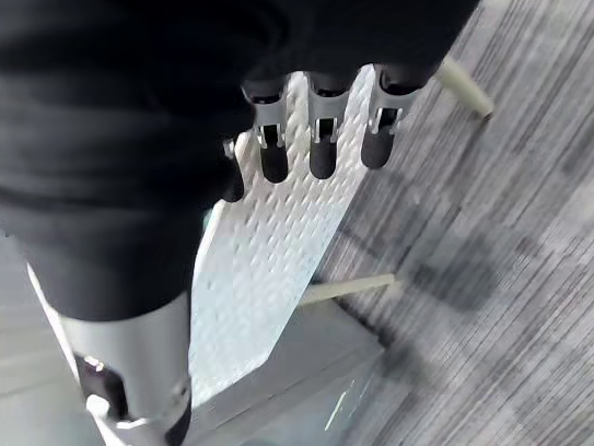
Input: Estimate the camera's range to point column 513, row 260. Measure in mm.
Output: 669mm
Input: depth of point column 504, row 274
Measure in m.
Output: 0.682m
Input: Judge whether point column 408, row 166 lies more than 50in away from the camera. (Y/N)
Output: N
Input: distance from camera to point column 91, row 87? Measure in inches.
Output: 1.7in
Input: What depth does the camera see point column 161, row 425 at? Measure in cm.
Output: 8.2cm
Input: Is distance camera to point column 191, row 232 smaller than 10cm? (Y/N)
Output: Y
